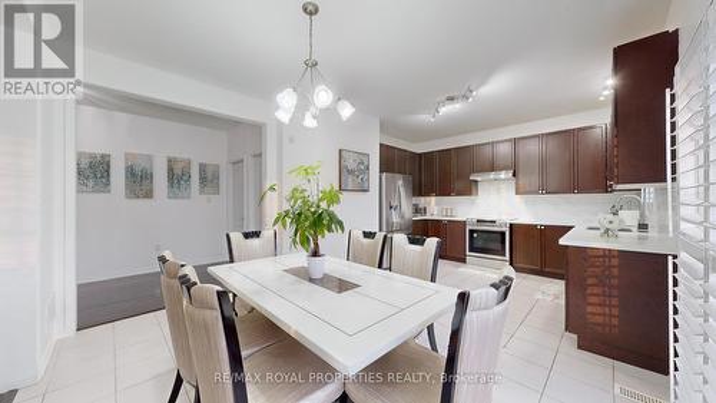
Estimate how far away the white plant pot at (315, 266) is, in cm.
171.5
